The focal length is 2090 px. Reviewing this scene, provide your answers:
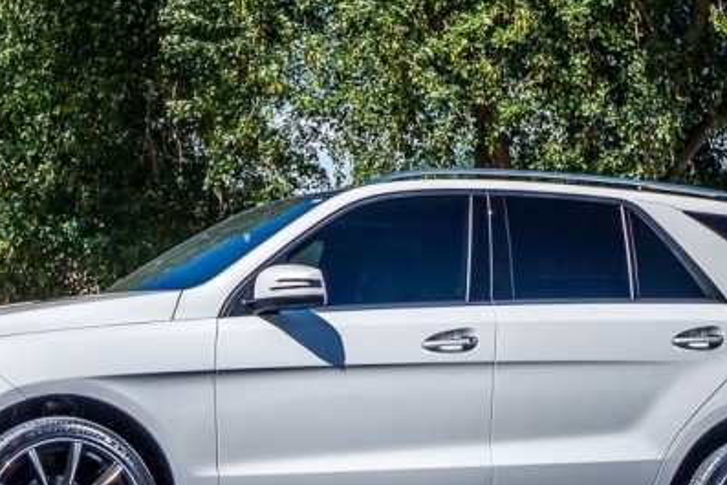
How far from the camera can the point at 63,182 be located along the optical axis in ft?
59.2

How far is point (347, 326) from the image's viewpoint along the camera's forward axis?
8347 millimetres

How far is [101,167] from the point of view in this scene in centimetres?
1818

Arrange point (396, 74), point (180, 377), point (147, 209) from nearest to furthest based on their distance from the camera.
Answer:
point (180, 377)
point (396, 74)
point (147, 209)

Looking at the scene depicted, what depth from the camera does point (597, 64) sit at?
15577mm

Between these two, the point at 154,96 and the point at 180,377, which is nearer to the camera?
the point at 180,377

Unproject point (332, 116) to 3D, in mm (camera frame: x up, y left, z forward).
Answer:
(939, 232, 15586)

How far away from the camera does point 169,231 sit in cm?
1815

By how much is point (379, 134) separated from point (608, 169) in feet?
5.56

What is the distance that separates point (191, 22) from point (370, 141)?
1644 mm

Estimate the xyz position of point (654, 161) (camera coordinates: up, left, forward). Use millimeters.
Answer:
(598, -2163, 15585)

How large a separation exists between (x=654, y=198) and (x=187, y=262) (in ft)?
6.78

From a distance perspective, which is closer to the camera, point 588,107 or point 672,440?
point 672,440

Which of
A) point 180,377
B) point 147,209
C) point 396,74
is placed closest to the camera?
point 180,377

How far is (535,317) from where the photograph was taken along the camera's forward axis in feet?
28.2

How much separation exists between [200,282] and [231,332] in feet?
0.94

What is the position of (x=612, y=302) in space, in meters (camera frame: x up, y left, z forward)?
(-0.25, -1.04, 8.79)

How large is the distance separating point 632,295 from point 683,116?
7.06 metres

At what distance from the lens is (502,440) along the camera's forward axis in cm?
846

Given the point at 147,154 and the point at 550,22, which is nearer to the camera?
the point at 550,22

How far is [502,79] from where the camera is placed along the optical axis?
15.2 metres

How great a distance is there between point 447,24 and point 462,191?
6.56 meters

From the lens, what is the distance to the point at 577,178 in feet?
29.9
